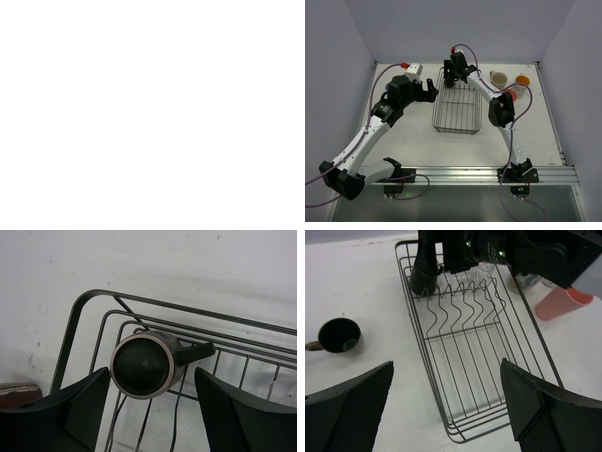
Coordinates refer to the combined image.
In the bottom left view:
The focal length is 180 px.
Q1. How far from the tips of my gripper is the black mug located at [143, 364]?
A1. 1.4 cm

